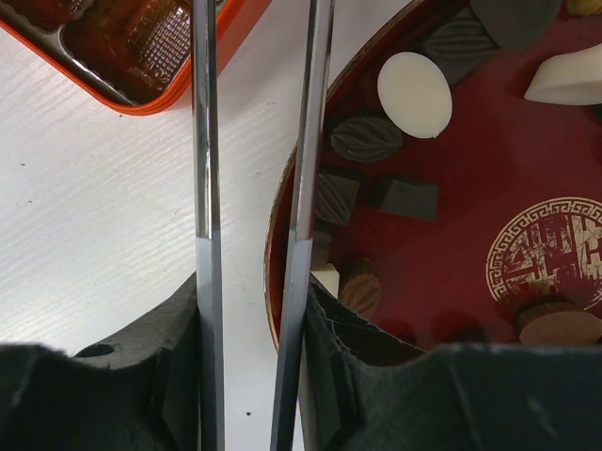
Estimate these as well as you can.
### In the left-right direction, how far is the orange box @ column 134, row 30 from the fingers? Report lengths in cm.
Left: 5.3cm

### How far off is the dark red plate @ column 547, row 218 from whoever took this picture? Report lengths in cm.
20.3cm

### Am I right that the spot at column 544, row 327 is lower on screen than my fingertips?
Yes

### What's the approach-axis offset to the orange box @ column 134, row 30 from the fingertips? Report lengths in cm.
10.2cm

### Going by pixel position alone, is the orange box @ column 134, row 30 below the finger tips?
No

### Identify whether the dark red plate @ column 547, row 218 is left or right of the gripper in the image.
Right

